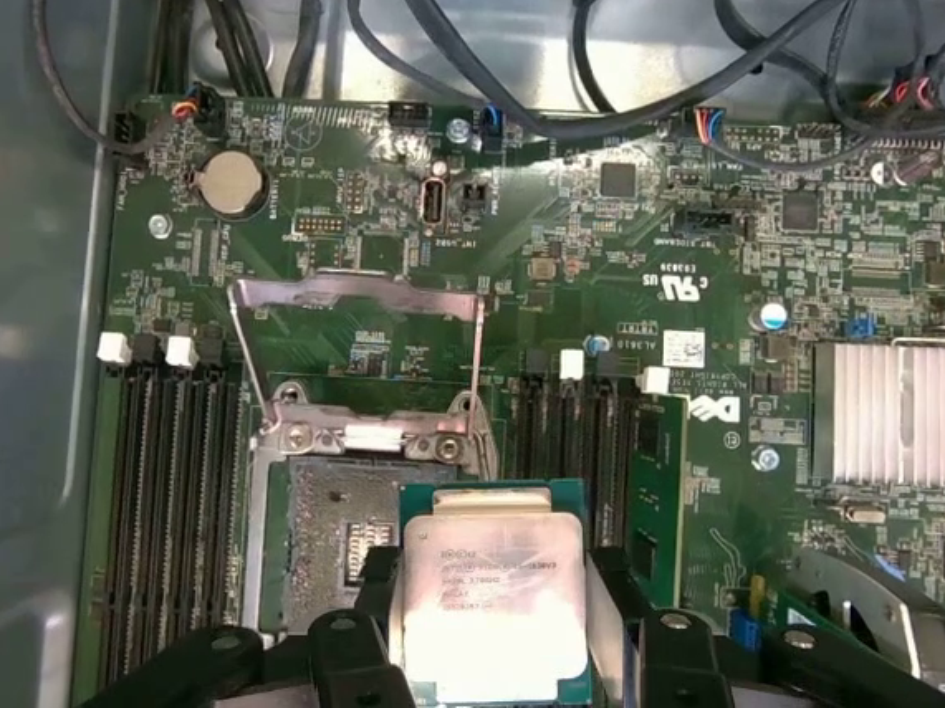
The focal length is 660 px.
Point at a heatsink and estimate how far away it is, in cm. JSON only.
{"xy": [899, 409], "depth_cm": 19.1}
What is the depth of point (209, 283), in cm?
20.9
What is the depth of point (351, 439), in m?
0.200
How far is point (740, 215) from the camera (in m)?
0.208
